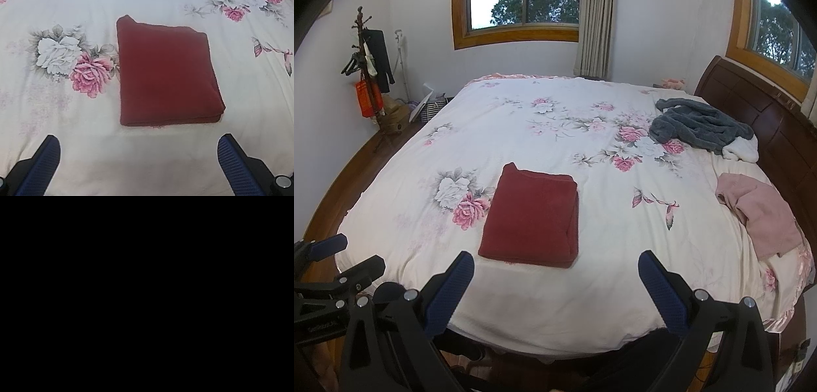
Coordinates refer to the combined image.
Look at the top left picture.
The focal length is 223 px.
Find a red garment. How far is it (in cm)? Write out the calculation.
Location: (167, 75)
Edge pixels: (119, 71), (213, 68)
Span in the image = sqrt((213 - 119)^2 + (71 - 68)^2) = 94 px
Actual span ≈ 23.1 cm
Distance = focal length * actual span / span in the image = 223 * 23.1 / 94 = 54.8 cm
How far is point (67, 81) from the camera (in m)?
0.522
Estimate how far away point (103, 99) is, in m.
0.499
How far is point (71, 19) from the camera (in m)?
0.669
